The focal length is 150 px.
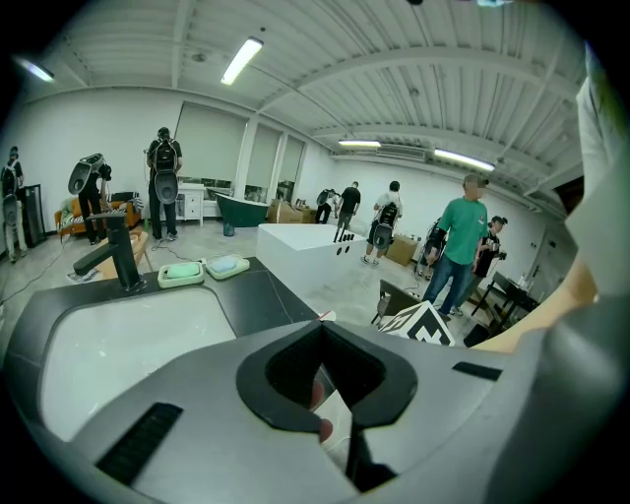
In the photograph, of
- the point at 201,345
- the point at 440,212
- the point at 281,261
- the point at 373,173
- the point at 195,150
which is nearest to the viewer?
the point at 201,345

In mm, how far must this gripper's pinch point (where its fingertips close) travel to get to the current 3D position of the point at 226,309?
275

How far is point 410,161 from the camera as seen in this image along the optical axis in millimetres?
3008

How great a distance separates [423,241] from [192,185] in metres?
5.52

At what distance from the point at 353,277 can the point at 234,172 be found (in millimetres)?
3609

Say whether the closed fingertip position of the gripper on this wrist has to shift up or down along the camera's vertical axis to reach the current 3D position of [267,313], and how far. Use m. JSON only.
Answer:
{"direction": "down", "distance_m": 0.084}

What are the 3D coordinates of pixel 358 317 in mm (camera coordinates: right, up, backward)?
(435, -697, -1441)

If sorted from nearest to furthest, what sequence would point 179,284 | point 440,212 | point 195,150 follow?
1. point 179,284
2. point 195,150
3. point 440,212

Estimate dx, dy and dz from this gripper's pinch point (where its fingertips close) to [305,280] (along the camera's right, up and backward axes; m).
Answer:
(-0.120, -0.238, -1.336)

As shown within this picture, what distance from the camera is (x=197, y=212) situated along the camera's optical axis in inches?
96.80

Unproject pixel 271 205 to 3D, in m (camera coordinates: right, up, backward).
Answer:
(-1.197, 1.192, -3.706)

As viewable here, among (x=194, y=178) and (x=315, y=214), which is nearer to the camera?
(x=194, y=178)

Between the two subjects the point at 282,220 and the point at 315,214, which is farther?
the point at 315,214

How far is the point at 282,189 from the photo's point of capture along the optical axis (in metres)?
4.33

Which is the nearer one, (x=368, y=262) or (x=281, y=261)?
(x=281, y=261)

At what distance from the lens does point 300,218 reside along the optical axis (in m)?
3.96

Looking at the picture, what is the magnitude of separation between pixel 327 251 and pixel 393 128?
2.89 metres

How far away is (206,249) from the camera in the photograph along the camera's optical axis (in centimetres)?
190.5

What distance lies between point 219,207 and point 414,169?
4885mm

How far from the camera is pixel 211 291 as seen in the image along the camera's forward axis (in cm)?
31.1

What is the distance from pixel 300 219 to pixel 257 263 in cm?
360.1

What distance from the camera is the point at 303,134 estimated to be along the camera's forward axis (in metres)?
3.67

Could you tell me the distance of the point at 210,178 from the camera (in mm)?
2822

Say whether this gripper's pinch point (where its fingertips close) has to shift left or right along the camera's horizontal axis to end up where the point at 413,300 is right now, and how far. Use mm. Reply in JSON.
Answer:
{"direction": "right", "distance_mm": 517}

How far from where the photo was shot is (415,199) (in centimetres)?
342.1

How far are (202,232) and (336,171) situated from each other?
4341 mm

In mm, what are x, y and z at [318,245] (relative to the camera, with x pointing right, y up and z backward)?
(14, 49, -1414)
